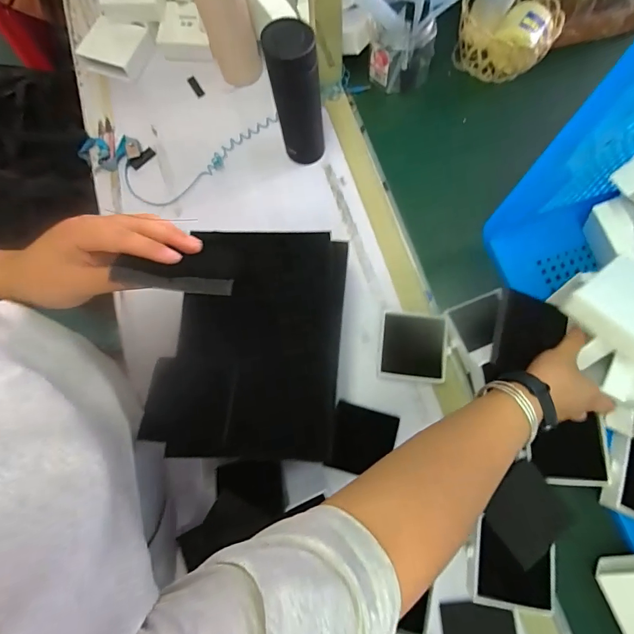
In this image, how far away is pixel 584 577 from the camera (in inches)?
19.84

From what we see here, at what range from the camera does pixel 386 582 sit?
0.255m

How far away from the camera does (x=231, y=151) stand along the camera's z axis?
0.658 meters

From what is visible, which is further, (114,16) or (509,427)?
(114,16)

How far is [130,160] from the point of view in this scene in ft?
2.173

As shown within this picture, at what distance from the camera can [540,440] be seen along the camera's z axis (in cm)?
52.0

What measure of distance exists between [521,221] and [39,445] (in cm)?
55.9

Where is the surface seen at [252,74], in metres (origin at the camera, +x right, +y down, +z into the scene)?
(-0.121, -0.463, 0.743)

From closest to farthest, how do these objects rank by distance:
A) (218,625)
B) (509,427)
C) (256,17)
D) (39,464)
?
(218,625)
(39,464)
(509,427)
(256,17)

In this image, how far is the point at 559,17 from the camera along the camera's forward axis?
60.0 cm

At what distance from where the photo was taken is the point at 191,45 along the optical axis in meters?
0.683

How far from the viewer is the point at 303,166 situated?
25.65 inches

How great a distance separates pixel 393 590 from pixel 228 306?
31.1 centimetres

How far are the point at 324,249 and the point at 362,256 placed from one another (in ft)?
0.466

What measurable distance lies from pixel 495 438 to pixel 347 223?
38.6 centimetres

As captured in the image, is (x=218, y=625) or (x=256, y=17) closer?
(x=218, y=625)

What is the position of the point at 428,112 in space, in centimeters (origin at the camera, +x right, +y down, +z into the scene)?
(20.2, -36.9, 68.6)

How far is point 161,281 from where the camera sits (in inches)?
11.73

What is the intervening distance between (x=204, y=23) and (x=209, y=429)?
65.7 cm

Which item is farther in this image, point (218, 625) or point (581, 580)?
point (581, 580)

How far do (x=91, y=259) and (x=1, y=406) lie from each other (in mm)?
116

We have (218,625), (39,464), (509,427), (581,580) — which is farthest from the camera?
(581,580)

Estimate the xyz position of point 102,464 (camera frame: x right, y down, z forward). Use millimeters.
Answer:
(-129, 89, 262)
